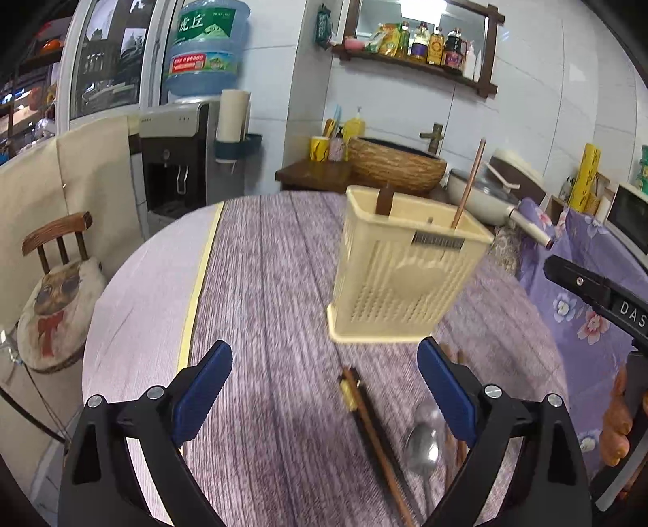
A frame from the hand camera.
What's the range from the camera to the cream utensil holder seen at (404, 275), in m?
0.214 meters.
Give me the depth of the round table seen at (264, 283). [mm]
329 millimeters.
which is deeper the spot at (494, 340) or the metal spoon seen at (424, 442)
The spot at (494, 340).
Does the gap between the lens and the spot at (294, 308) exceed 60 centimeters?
No.
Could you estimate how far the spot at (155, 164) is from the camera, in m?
0.679 meters.
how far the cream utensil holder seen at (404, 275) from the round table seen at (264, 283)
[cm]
19.2 centimeters.
